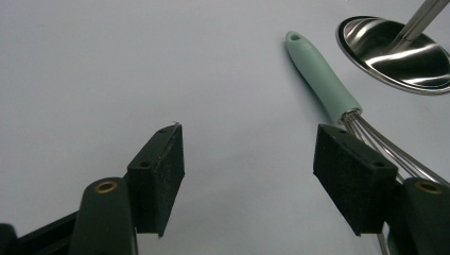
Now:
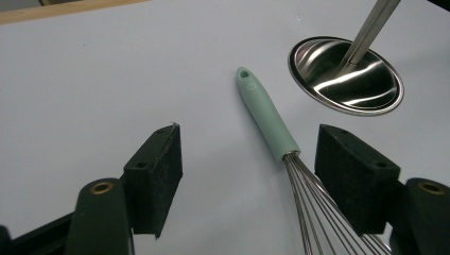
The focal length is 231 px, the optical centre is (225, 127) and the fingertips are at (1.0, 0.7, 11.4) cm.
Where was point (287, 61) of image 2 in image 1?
[335, 34]
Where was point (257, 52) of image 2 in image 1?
[304, 22]
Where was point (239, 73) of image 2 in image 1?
[289, 36]
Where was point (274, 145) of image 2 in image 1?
[330, 104]
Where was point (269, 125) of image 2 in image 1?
[325, 84]
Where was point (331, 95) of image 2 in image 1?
[385, 69]
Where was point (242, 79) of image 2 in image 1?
[293, 41]
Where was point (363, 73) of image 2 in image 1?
[421, 51]
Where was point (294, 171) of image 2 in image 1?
[359, 129]
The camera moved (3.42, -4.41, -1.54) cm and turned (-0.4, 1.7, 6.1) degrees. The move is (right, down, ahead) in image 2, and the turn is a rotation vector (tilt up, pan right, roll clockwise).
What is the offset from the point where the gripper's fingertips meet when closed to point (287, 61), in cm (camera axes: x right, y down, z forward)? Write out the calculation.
Same point in image 1: (335, 34)
Lens distortion: small
Corrected for the turn = (335, 34) rotated by (0.4, -1.7, -6.1) degrees = (317, 23)
Parallax in y = 23 − 61 = -38 px
Pixels from centre = 23 − 127 = -104 px
Depth = (focal length × move down − pixels from centre × move ahead) / parallax = (231 × (-4.41) − (-104) × (-1.54)) / (-38) = (-1018.71 − 160.16) / (-38) = -1178.87 / (-38) = 31.0 cm
Right of the camera = (x − centre x) × depth / focal length = (287 − 225) × 31.0 / 231 = 8.3 cm
Down from the camera = (y − centre y) × depth / focal length = (61 − 127) × 31.0 / 231 = -8.9 cm
Offset = (right, down, depth) − fingertips = (8.3, -8.9, 31.0) − (1.0, 0.7, 11.4) = (7.3, -9.6, 19.6) cm
Is that point where the fingertips would close? no
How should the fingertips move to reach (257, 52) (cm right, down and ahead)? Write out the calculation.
Same point in image 1: (304, 22)
Lens distortion: small
Corrected for the turn = (304, 22) rotated by (0.4, -1.7, -6.1) degrees = (285, 14)
Parallax in y = 14 − 52 = -38 px
Pixels from centre = 14 − 127 = -113 px
Depth = (focal length × move down − pixels from centre × move ahead) / parallax = (231 × (-4.41) − (-113) × (-1.54)) / (-38) = (-1018.71 − 174.02) / (-38) = -1192.73 / (-38) = 31.4 cm
Right of the camera = (x − centre x) × depth / focal length = (257 − 225) × 31.4 / 231 = 4.3 cm
Down from the camera = (y − centre y) × depth / focal length = (52 − 127) × 31.4 / 231 = -10.2 cm
Offset = (right, down, depth) − fingertips = (4.3, -10.2, 31.4) − (1.0, 0.7, 11.4) = (3.3, -10.9, 20.0) cm
Is that point where the fingertips would close? no
